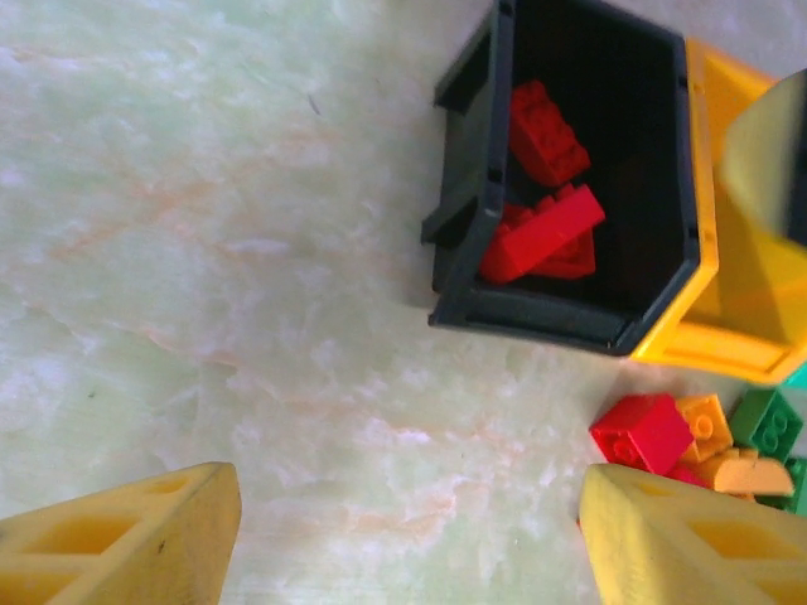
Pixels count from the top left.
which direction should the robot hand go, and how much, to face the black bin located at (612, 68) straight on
Right: 11.9 cm, then up: 5.1 cm

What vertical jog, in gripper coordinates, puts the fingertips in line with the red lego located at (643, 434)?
Down: 12.0 cm

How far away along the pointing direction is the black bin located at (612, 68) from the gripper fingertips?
25.8 cm

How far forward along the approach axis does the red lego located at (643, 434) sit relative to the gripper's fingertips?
13.2 cm

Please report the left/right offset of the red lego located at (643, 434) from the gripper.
Right: 12.6 cm

